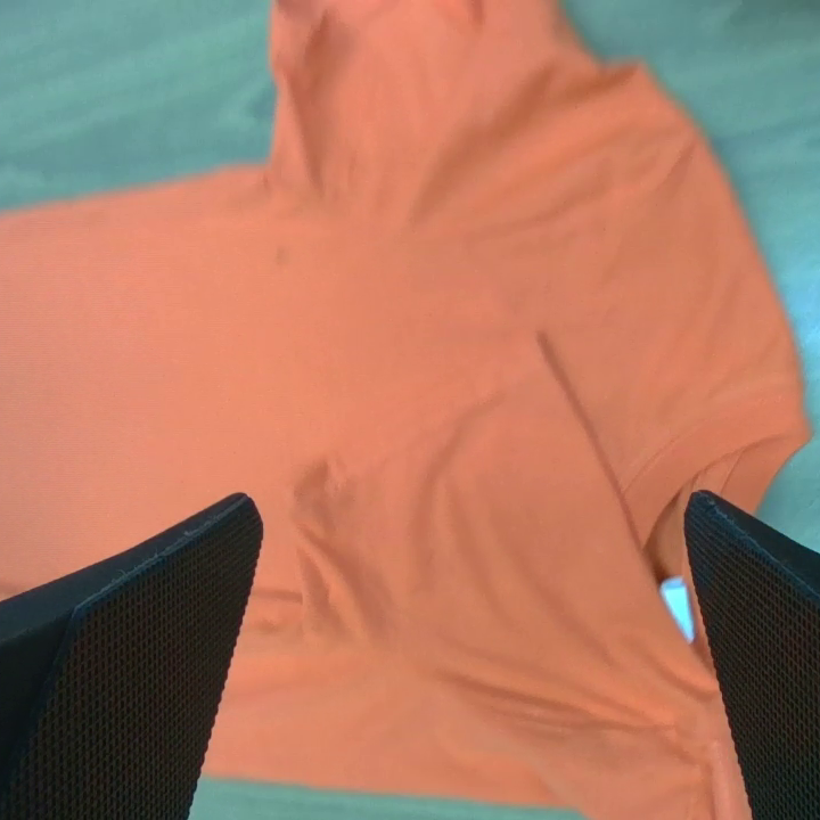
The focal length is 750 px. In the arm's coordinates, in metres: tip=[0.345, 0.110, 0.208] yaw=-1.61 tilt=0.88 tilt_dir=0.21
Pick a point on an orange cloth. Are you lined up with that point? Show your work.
Orange cloth: at (425, 331)
Where the gripper would land if lowered straight down: (615, 450)
Error right in the picture ≈ -0.091 m
Error up in the picture ≈ 0.058 m
Picture right, in the arm's axes = (cos(yaw), sin(yaw)) = (cos(-1.61), sin(-1.61)) = (-0.039, -0.999)
Picture up, in the arm's axes = (-sin(yaw), cos(yaw)) = (0.999, -0.039)
Move = error right × picture right + error up × picture up = -0.091 × (-0.039, -0.999) + 0.058 × (0.999, -0.039) = (0.061, 0.089) m
Goal = tip + move = (0.345, 0.110) + (0.061, 0.089) = (0.406, 0.199) m
Length of the move = √(0.061² + 0.089²) = 0.108 m
Lined up (within 0.02 m)? 0.108 ≥ 0.02, so no
